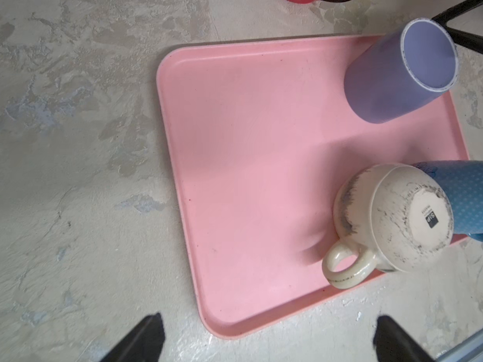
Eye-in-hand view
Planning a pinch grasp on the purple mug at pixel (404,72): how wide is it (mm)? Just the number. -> 79
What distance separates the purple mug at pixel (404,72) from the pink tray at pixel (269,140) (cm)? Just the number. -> 14.8
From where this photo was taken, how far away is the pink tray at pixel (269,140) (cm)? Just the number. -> 28.9
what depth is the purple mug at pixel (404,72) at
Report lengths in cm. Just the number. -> 25.2
